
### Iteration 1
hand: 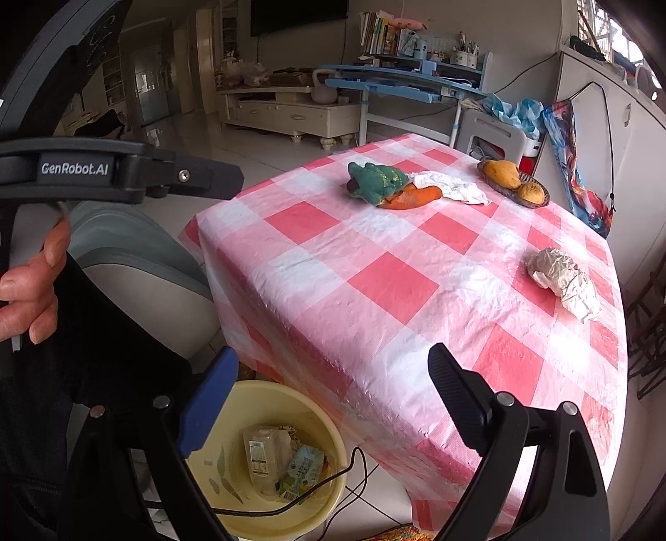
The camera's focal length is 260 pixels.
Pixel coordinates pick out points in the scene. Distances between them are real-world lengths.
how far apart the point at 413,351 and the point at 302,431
Looks like 36.9 cm.
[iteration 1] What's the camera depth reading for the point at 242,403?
About 33.8 cm from the camera.
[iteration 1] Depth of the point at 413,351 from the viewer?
The depth is 15.6 cm.

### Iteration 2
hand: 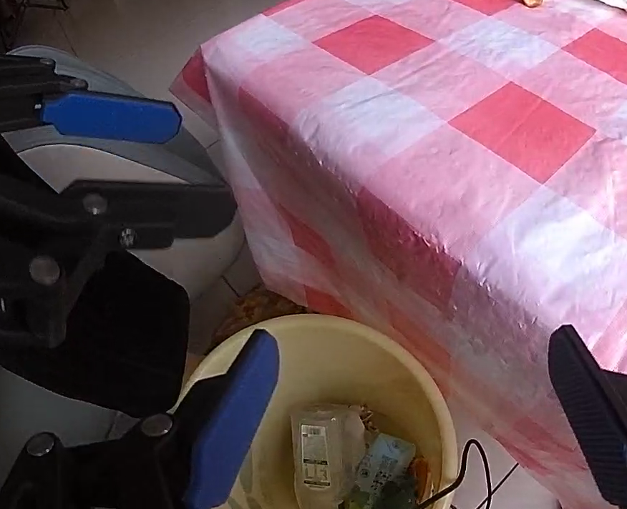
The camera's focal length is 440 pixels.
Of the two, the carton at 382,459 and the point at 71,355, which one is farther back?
I think the carton at 382,459.
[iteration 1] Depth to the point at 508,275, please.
The depth is 20.9 cm.
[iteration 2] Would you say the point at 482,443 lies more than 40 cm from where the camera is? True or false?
True.
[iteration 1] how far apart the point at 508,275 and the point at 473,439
19.8 cm or so.
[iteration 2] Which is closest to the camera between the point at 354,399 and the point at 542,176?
It looks like the point at 542,176 is nearer.
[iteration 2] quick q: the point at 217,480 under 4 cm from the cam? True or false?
False.
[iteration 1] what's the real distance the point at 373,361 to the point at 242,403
My estimate is 28.4 cm.
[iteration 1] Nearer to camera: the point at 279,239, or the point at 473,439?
Should be the point at 473,439.
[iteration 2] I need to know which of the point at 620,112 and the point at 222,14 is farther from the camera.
The point at 222,14 is further away.
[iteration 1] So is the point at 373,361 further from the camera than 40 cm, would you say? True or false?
False.
